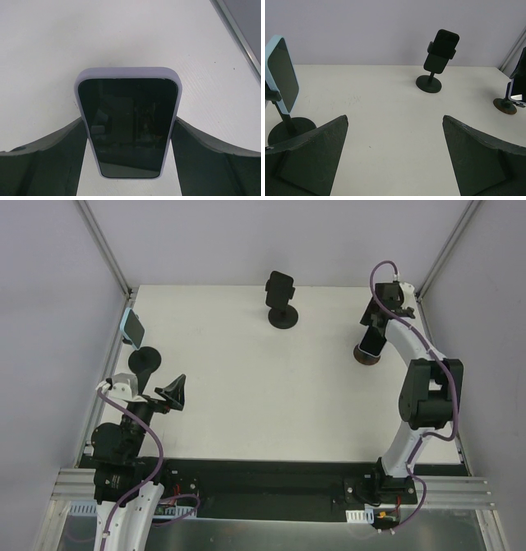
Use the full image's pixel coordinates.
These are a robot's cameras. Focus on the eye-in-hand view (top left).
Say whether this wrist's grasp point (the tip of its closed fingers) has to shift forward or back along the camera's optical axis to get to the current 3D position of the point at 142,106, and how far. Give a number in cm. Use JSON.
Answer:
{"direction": "back", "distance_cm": 2.9}

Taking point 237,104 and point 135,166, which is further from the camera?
point 237,104

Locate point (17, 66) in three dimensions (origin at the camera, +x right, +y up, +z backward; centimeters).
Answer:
(-19.2, 5.7, -26.7)

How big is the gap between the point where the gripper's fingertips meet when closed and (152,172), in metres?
0.078

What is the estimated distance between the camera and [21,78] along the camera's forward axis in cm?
26.8

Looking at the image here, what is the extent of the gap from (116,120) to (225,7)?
295mm

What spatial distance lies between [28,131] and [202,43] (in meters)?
0.332

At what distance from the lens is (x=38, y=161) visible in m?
0.068

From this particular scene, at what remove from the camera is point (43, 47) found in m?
0.267

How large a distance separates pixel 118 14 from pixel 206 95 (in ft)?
0.665

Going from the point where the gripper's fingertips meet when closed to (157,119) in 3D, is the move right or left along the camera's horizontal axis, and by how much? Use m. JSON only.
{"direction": "right", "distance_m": 0.023}

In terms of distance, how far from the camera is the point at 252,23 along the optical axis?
0.896 feet

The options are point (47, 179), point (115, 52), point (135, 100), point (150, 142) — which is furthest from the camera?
point (115, 52)

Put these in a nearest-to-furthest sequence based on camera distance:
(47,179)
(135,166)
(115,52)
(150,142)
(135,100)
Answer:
(47,179), (135,100), (150,142), (135,166), (115,52)

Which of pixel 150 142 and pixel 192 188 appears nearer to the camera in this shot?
pixel 192 188

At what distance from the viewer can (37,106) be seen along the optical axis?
0.268m

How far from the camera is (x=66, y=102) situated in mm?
269

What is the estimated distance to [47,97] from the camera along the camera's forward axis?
0.880 feet

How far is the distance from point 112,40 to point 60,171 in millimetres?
229

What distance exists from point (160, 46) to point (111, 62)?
0.087 meters

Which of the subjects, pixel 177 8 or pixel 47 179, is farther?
pixel 177 8

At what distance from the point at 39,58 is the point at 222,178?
298mm

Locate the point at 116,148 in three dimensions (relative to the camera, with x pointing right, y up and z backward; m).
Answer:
(-0.014, -0.046, -0.153)

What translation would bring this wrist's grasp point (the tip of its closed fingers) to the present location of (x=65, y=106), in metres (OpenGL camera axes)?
(-0.110, 0.006, -0.119)

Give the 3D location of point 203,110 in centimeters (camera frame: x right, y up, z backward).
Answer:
(12.4, -1.7, -27.1)

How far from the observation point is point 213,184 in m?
0.070

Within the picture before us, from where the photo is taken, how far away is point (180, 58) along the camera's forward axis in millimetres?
270
